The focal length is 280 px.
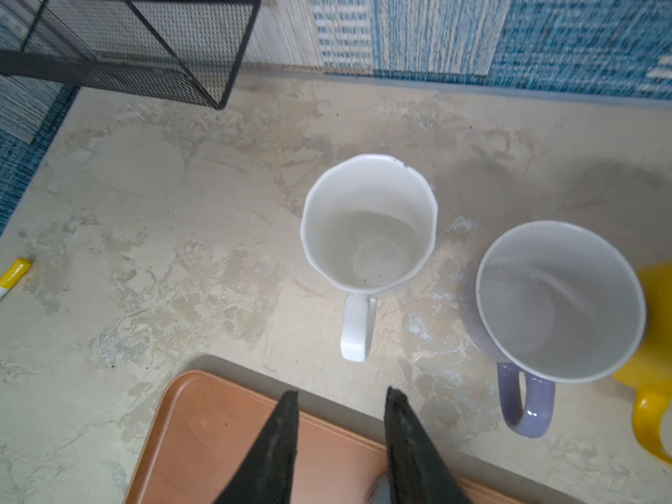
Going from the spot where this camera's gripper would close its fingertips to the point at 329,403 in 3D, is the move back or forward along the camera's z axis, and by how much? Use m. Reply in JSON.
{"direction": "forward", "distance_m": 0.160}

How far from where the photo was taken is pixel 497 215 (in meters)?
0.263

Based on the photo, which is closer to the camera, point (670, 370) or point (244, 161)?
point (670, 370)

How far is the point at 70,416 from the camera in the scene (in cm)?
30.9

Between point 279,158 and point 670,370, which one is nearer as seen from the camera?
point 670,370

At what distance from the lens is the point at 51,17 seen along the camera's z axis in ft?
1.292

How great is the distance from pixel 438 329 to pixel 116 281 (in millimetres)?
362

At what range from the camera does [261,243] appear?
12.22 inches

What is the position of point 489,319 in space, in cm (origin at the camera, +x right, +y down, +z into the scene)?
(13.3, 5.4, 24.2)

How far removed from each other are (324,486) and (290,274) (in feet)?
0.571

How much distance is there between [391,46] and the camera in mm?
317

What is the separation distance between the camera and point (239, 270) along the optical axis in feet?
1.010

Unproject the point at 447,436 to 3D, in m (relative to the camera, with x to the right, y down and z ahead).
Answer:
(0.091, 0.140, 0.229)

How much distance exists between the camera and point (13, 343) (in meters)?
0.351

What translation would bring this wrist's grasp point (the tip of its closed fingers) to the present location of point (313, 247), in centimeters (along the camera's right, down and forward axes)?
(-1.5, -5.2, 8.4)

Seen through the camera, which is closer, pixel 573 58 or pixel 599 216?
pixel 599 216

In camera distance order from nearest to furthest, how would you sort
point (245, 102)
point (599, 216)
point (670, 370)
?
point (670, 370) < point (599, 216) < point (245, 102)

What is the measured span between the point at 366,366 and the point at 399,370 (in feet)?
0.096

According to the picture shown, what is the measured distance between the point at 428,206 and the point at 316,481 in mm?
228

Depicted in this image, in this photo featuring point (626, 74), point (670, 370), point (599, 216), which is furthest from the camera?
point (626, 74)

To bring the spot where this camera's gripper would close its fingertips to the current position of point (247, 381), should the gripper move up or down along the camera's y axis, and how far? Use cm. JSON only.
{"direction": "down", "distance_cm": 6.7}

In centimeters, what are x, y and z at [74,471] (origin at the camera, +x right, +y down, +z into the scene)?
(-26.3, 20.7, 29.2)

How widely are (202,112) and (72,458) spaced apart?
391 mm

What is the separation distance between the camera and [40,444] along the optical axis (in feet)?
1.012

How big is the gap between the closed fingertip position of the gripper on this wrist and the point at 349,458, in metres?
0.182

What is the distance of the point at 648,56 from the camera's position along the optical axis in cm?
25.2

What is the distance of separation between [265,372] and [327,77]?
0.328 m
